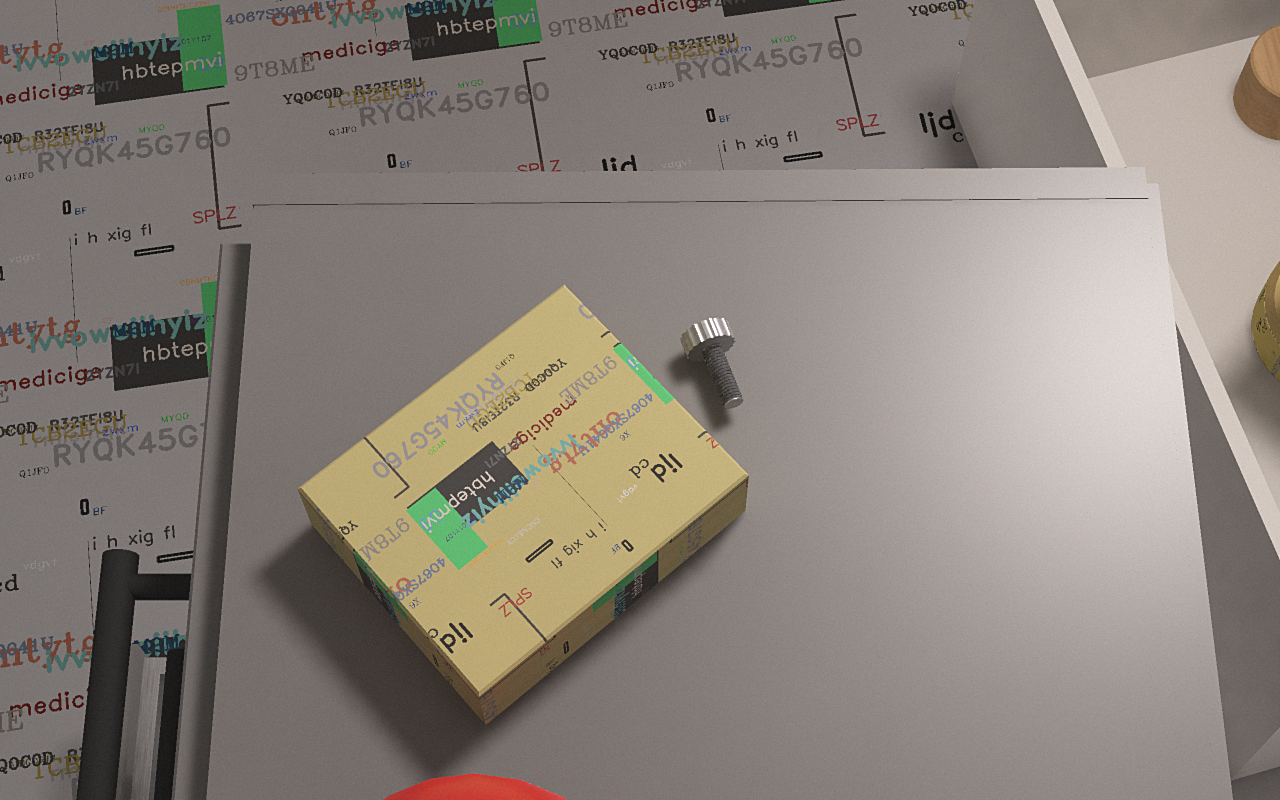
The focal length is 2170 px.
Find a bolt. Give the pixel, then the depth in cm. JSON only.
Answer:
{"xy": [712, 351], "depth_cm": 60.0}

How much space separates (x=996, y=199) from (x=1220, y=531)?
15.34 inches

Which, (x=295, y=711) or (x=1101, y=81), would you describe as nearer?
(x=295, y=711)

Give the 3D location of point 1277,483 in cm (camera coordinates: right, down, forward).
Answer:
(32.5, 4.3, 110.3)

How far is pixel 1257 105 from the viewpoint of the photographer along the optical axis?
117.1 centimetres

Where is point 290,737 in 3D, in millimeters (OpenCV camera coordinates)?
(-91, 88, 564)

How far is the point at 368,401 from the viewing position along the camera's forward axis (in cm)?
60.5

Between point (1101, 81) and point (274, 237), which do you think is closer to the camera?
point (274, 237)

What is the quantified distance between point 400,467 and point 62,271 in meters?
0.650

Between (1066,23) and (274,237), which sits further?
(1066,23)

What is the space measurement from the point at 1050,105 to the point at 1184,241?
0.531ft

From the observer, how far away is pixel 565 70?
47.79 inches

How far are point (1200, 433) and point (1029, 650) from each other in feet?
1.369

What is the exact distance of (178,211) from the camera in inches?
46.36

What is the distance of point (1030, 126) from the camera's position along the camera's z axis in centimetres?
108.1

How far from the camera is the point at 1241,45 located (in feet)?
3.983

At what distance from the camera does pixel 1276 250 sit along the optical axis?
1.159m

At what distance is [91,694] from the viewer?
0.619 m
